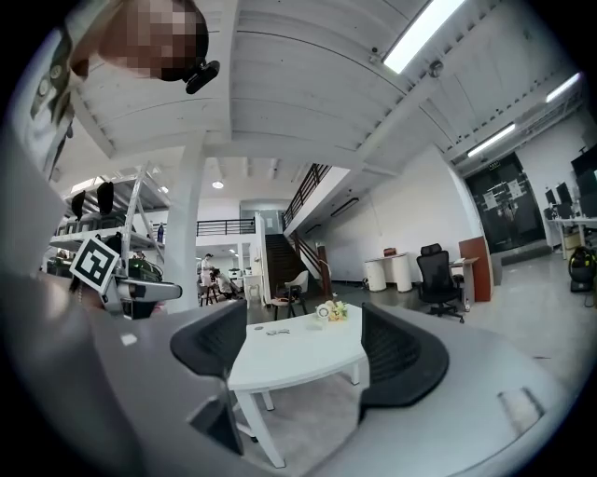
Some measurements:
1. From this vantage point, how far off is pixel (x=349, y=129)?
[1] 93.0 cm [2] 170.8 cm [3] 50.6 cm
2
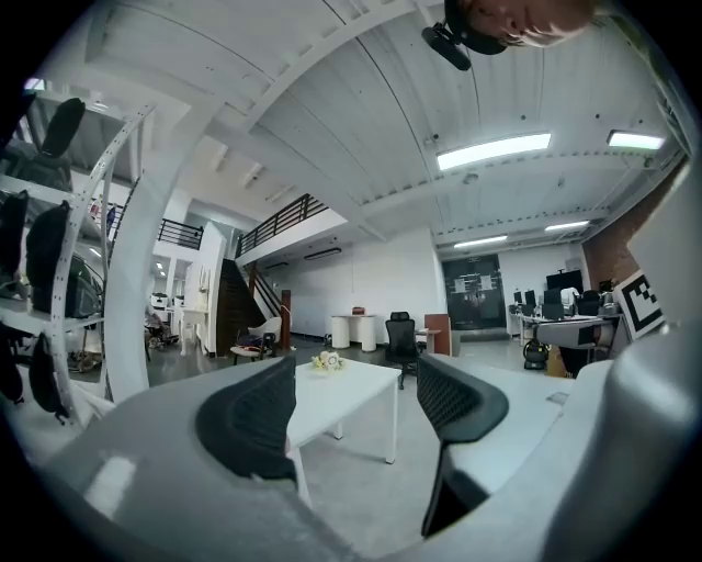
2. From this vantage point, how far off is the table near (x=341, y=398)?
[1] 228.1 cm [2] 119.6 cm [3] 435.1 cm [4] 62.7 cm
4
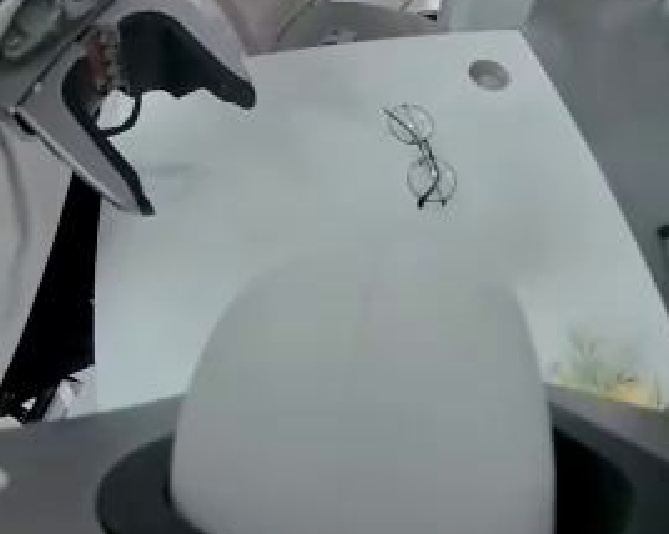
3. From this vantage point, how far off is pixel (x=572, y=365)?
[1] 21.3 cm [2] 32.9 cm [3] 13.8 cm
2
